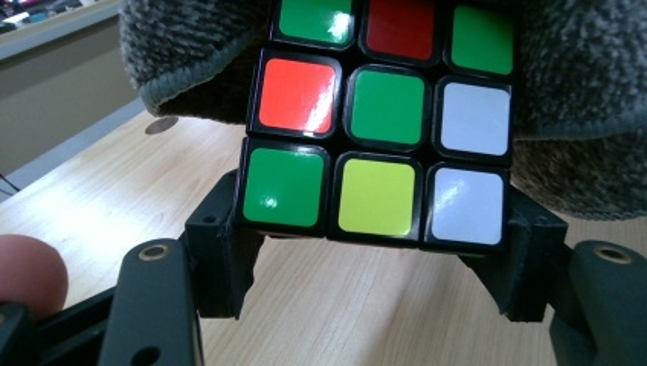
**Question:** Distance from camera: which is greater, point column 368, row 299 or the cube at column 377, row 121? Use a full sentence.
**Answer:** Of the pair point column 368, row 299 and the cube at column 377, row 121, the one farther out is point column 368, row 299.

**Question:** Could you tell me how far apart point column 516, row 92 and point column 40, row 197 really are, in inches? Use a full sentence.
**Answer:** Between point column 516, row 92 and point column 40, row 197, the distance is 19.1 inches.

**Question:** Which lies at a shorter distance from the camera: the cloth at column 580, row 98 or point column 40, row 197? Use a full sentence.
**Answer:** Comparing how far the cloth at column 580, row 98 and point column 40, row 197 are from the camera, the nearer is the cloth at column 580, row 98.

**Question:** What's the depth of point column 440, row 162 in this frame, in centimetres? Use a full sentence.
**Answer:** Along the camera's viewing axis, point column 440, row 162 is 7.6 centimetres out.

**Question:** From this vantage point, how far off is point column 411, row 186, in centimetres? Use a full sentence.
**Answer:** Point column 411, row 186 lies at roughly 7.5 centimetres from the camera.

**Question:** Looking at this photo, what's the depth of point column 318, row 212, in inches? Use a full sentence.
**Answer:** Looking through the camera, point column 318, row 212 is about 2.9 inches away.

